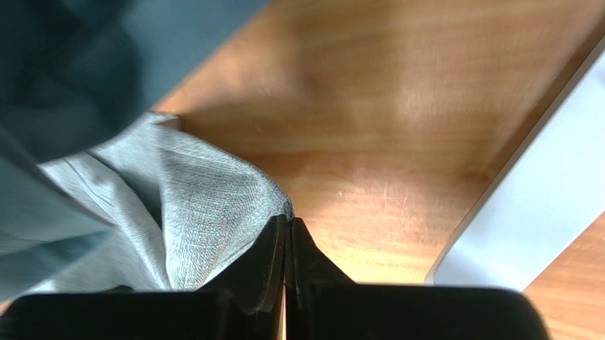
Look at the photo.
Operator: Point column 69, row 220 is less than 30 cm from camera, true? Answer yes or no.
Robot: yes
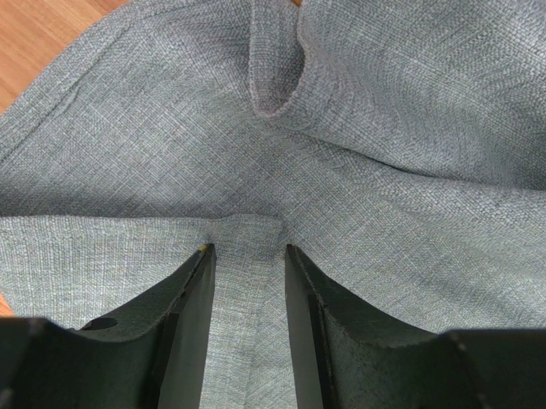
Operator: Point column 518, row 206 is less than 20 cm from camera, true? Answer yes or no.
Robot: yes
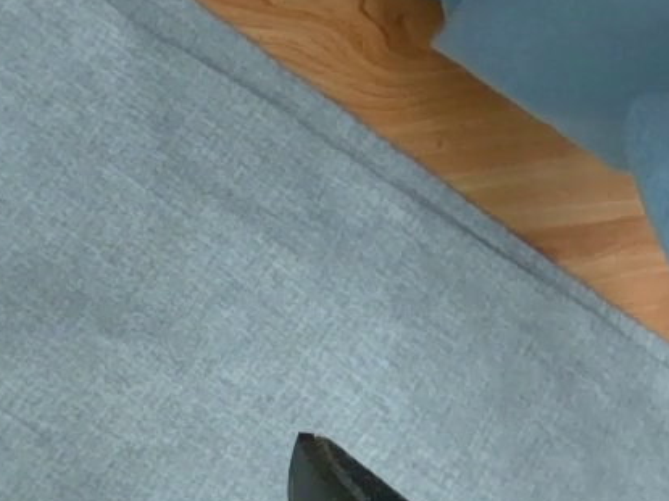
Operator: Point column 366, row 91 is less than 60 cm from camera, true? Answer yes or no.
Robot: yes
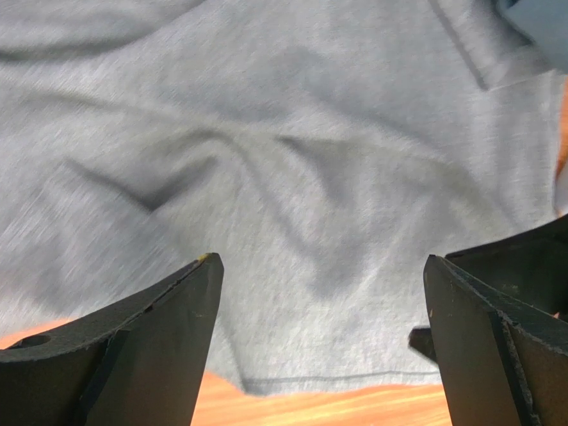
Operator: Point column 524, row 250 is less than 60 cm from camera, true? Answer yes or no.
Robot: yes
